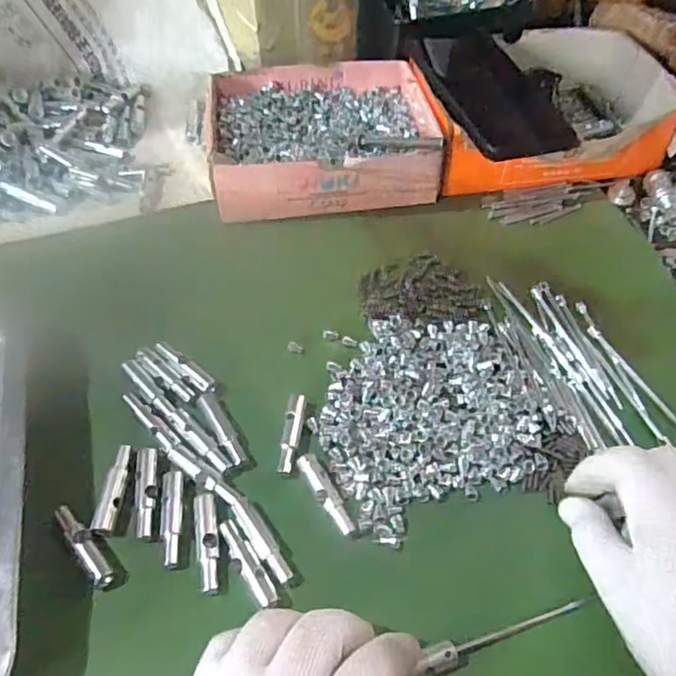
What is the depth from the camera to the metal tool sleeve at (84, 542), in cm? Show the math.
Edge pixels: (59, 506), (108, 586)
Physical span across the line of sight ≈ 4.9 cm
Apparent span = √((108 − 59)² + (586 − 506)²) = 94 px
Focal length ≈ 590 px
Depth = focal length × physical span ÷ apparent span = 590 × 4.9 ÷ 94 = 30.8 cm
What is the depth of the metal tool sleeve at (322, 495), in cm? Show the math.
Edge pixels: (302, 454), (352, 536)
Physical span across the line of sight ≈ 5.3 cm
Apparent span = √((352 − 302)² + (536 − 454)²) = 96 px
Depth = focal length × physical span ÷ apparent span = 590 × 5.3 ÷ 96 = 32.6 cm
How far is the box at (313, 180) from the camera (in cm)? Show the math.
Edge pixels: (206, 156), (442, 132)
Physical span across the line of sight ≈ 19.3 cm
Apparent span = √((442 − 206)² + (156 − 132)²) = 237 px
Depth = focal length × physical span ÷ apparent span = 590 × 19.3 ÷ 237 = 48.0 cm
